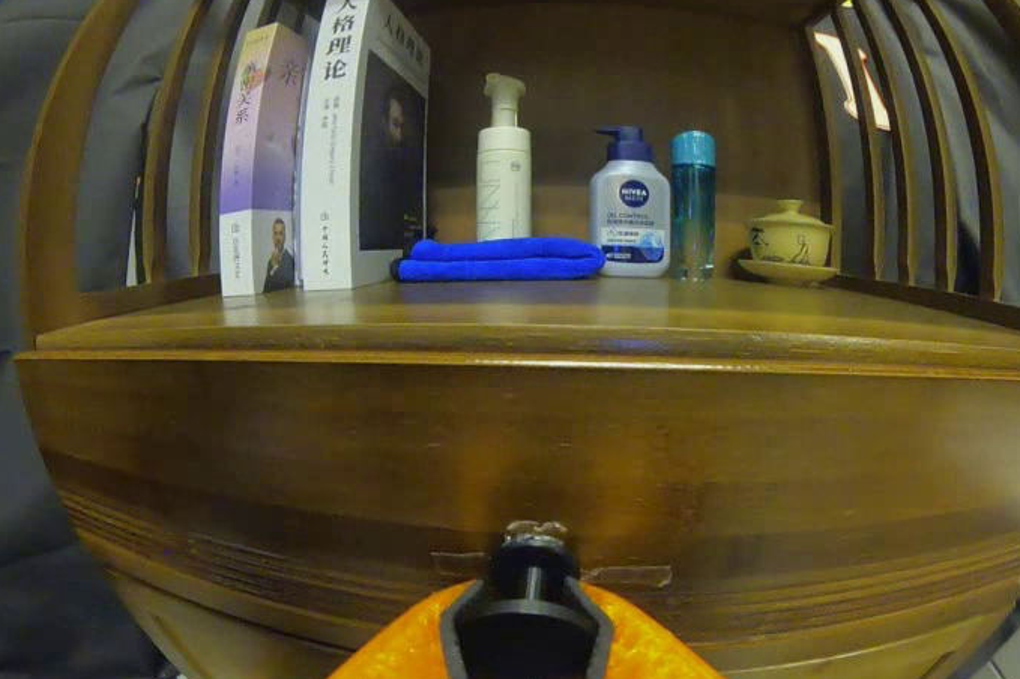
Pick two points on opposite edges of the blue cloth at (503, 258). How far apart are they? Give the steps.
Physical span ≈ 14.4 cm
Edges: (400, 261), (602, 257)
Apparent span = √((602 − 400)² + (261 − 257)²) = 202 px
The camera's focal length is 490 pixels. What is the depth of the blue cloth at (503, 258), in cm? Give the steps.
Depth = focal length × physical span / apparent span = 490 × 14.4 / 202 = 34.9 cm
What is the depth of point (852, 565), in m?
0.14
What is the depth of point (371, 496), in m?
0.15
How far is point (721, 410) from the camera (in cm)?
12.8
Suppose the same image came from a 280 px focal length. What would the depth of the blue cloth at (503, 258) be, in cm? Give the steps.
Depth = focal length × physical span / apparent span = 280 × 14.4 / 202 = 20.0 cm
